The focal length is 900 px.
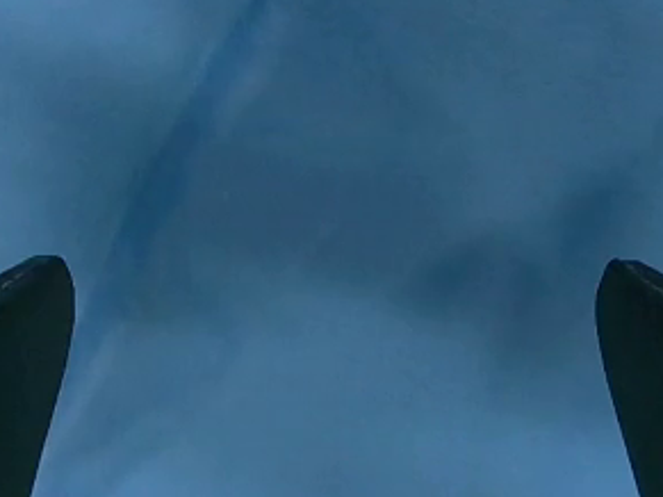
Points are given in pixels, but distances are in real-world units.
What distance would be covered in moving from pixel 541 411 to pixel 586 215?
2.01 inches

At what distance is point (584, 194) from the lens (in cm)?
17.7

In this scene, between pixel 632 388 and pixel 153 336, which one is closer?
pixel 632 388

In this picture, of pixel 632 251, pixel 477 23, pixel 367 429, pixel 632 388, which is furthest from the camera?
pixel 367 429

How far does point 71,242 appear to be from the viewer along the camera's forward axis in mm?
178

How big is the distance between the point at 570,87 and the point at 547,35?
0.012 meters

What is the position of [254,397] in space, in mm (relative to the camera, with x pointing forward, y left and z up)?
(201, 17, -32)

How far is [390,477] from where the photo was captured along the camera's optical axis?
0.215 metres

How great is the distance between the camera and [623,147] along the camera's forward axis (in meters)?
0.172

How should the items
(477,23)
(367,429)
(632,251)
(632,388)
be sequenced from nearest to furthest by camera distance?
(632,388)
(477,23)
(632,251)
(367,429)

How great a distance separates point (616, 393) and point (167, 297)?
9.0cm

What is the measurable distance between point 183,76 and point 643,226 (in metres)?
0.096

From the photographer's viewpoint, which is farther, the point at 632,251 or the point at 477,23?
the point at 632,251

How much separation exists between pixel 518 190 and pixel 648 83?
1.25 inches

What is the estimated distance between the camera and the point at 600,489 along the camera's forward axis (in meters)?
0.220

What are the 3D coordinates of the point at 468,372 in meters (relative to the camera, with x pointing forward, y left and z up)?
(0.200, -0.030, -0.027)

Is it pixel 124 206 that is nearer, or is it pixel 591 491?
pixel 124 206

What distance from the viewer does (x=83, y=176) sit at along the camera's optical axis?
170mm

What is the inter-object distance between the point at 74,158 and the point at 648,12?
0.359 ft

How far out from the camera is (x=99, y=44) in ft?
0.514

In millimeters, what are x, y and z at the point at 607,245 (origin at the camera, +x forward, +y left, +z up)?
(184, -56, 1)

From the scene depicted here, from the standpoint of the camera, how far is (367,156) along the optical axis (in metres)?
0.171

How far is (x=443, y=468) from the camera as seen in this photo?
0.704ft
